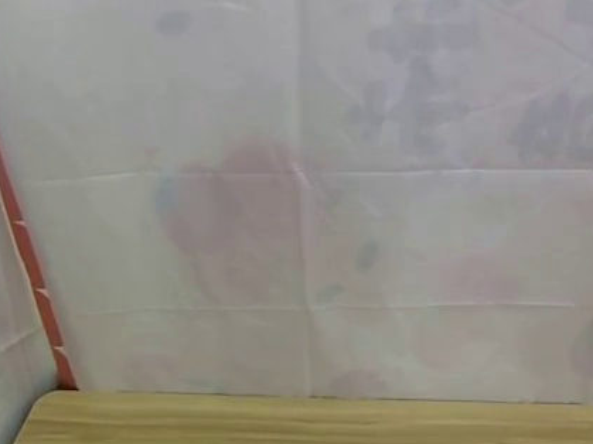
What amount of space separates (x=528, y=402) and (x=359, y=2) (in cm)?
61.1

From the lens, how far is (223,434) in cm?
81.6

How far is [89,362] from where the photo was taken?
0.852 m

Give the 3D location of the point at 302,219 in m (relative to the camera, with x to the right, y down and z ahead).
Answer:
(0.006, -0.002, 0.704)

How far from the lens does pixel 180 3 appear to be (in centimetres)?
57.7

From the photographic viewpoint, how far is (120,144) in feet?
2.165

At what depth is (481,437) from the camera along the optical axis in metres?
0.806

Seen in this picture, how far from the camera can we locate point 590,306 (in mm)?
767

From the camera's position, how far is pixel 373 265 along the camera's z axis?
2.425 feet

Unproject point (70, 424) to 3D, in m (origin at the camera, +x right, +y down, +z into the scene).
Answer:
(-0.296, 0.295, 0.830)

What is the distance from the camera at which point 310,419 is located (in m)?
0.844

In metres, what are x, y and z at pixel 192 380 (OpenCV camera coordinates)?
(-0.141, 0.240, 0.866)

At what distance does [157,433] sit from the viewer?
0.814 metres
